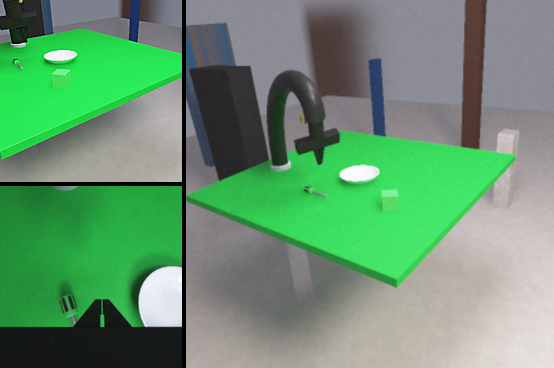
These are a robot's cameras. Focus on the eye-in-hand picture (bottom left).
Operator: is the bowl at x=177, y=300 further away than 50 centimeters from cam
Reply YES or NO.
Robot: NO
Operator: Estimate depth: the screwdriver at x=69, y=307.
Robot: That's 24.0 centimeters.
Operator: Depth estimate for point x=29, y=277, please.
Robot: 27.8 centimeters.
